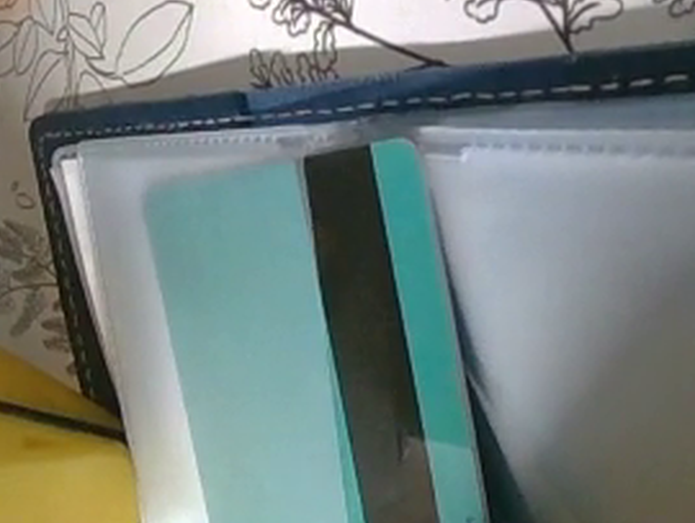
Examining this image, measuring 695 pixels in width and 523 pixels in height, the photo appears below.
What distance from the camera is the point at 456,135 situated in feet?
0.290

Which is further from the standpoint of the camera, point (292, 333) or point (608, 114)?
point (292, 333)

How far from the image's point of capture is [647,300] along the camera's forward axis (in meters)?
0.076

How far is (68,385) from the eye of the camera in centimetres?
16.7

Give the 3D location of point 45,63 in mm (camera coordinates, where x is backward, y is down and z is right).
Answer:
(-156, -30, -45)

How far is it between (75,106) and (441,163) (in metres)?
0.081

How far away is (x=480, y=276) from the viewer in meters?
0.090

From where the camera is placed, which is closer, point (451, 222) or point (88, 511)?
point (451, 222)

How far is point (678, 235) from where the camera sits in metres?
0.072

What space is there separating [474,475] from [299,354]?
0.025 meters

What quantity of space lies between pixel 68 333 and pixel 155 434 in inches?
1.31

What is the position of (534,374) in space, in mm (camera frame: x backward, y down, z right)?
(-88, 10, 17)

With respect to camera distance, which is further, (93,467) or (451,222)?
(93,467)

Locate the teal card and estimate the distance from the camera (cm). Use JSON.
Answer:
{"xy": [379, 364], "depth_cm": 10.0}

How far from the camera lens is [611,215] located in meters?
0.077

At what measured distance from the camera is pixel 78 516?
0.148 m

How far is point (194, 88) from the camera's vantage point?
13.1 cm
